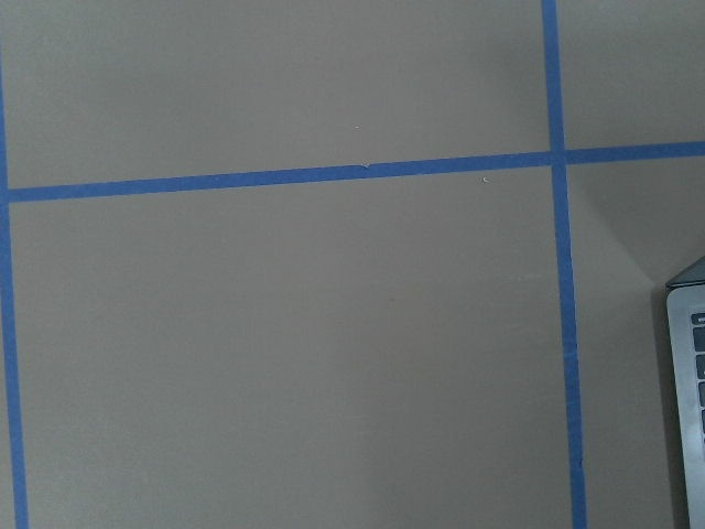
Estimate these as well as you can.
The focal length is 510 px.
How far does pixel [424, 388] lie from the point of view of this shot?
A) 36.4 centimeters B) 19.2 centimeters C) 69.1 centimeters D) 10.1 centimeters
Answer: A
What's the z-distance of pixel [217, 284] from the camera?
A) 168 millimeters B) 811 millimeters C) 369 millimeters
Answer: C
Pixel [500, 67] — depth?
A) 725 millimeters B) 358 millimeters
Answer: B
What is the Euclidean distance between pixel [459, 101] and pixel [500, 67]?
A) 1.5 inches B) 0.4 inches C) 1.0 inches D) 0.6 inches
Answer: A
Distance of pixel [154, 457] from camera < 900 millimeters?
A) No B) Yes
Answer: B
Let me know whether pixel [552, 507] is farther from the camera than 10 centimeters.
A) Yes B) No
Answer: A
